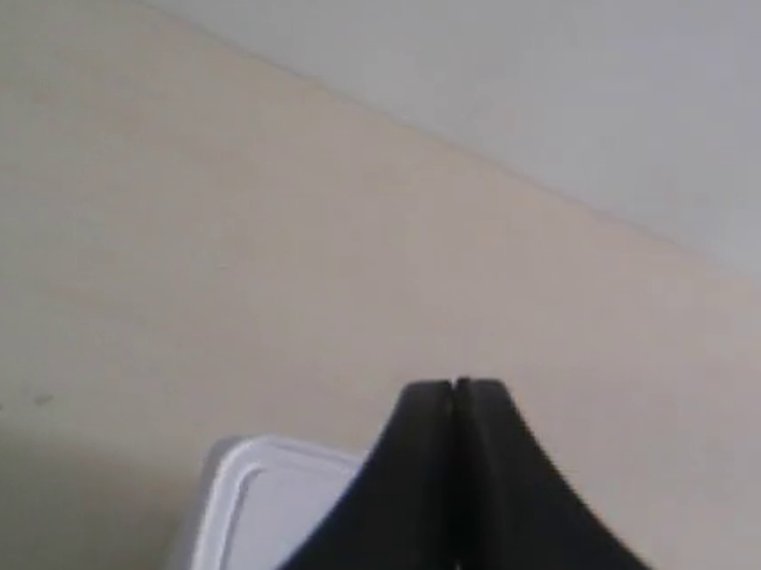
Sideways and up-down adjustment to point the claw at the white container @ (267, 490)?
Options: left 0.071 m, down 0.151 m | right 0.071 m, up 0.151 m | right 0.071 m, down 0.151 m | left 0.071 m, up 0.151 m
left 0.071 m, down 0.151 m
In gripper-forward terms, how far away is the white container from the tips?
Options: 0.184 m | 0.103 m | 0.058 m | 0.033 m
0.184 m
